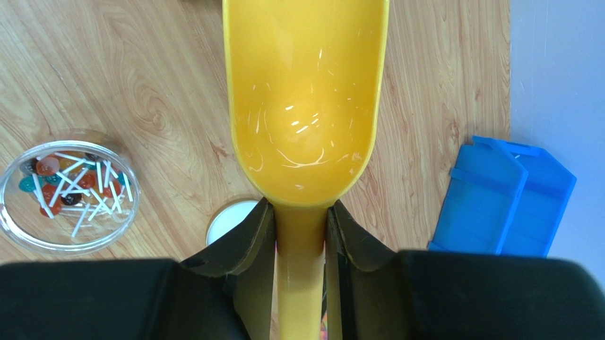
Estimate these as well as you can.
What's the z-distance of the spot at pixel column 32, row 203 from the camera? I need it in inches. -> around 9.8 inches
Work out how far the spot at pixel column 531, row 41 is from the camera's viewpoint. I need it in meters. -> around 0.471 meters
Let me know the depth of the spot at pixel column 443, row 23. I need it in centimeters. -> around 41.6 centimeters
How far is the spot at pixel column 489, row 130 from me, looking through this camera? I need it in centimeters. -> around 53.4 centimeters
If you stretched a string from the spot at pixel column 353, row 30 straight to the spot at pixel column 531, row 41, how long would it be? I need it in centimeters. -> around 51.9 centimeters
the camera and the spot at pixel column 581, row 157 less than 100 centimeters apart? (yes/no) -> yes
